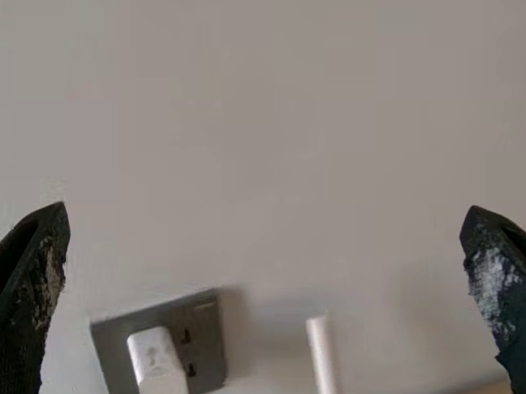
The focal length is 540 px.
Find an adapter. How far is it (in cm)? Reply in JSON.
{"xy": [158, 374], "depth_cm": 33.1}
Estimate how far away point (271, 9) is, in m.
0.298
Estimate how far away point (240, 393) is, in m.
0.411
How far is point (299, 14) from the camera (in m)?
0.304
